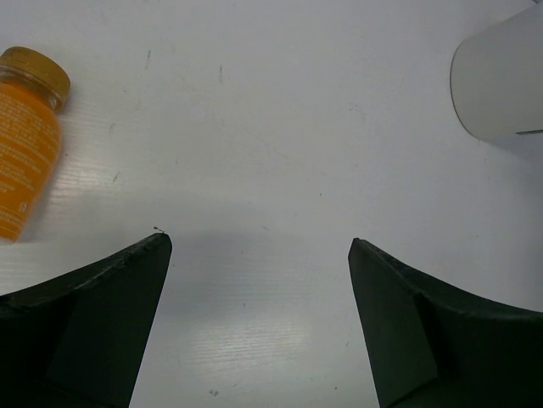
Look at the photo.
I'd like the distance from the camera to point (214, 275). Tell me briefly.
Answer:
The depth is 306 mm.
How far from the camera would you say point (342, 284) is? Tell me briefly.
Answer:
Its depth is about 384 mm.
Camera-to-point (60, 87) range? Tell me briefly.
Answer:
Around 219 mm.
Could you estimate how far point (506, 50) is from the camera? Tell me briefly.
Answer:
428 mm, roughly.
